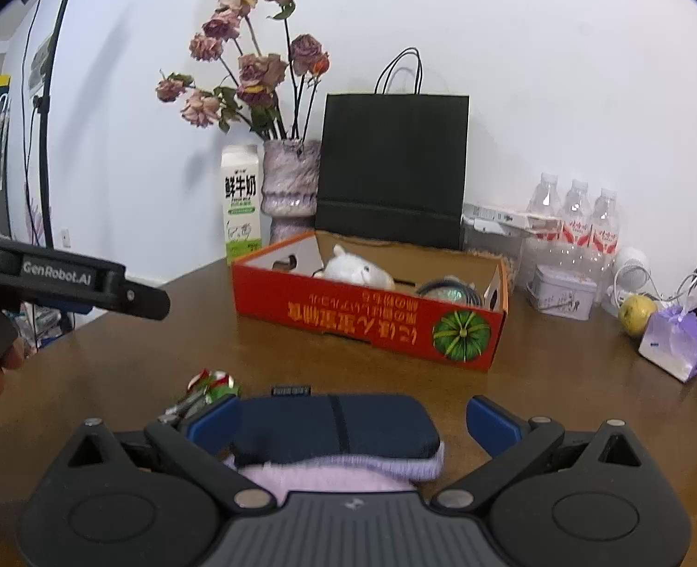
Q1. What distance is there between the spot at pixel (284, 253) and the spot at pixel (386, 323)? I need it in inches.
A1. about 9.3 inches

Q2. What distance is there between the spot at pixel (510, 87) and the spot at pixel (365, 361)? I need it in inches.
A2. about 22.1 inches

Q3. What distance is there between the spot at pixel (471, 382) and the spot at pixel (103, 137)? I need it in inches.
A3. about 52.8 inches

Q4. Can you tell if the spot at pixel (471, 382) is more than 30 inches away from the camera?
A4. no

